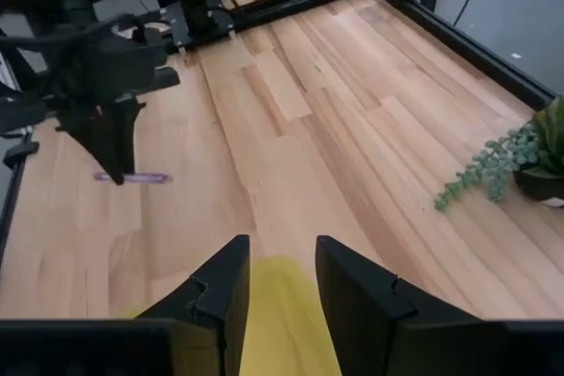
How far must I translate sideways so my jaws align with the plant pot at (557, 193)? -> Right 278 mm.
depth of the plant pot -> 319 mm.
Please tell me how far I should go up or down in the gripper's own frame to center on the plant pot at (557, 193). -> Down 59 mm.
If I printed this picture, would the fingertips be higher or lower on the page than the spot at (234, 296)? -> Higher.
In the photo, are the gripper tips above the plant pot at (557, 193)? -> No.
